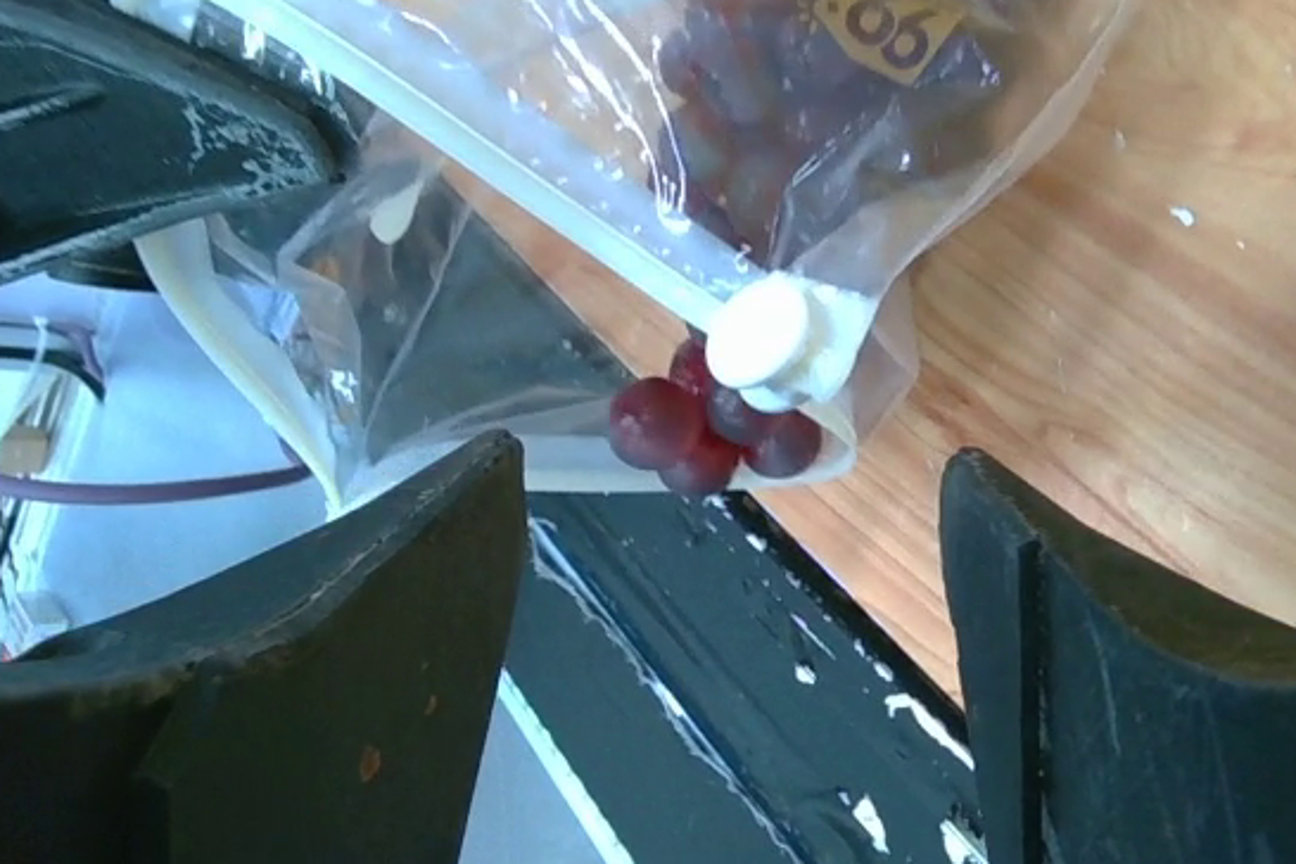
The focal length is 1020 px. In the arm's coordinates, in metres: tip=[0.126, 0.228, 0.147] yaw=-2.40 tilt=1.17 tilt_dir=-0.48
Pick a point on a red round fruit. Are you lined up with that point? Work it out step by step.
Red round fruit: pixel (658, 411)
Going straight down, the gripper lands at: (759, 457)
Offset right in the picture ≈ -0.012 m
Offset up in the picture ≈ 0.007 m
Picture right, in the arm's axes = (cos(yaw), sin(yaw)) = (cos(-2.40), sin(-2.40)) = (-0.737, -0.675)
Picture up, in the arm's axes = (-sin(yaw), cos(yaw)) = (0.675, -0.737)
Move = offset right · picture right + offset up · picture up = -0.012 · (-0.737, -0.675) + 0.007 · (0.675, -0.737) = (0.014, 0.003) m
Goal = tip + move = (0.126, 0.228) + (0.014, 0.003) = (0.140, 0.231) m
Length of the move = √(0.014² + 0.003²) = 0.014 m
Lined up (within 0.02 m)? 0.014 < 0.02, so yes
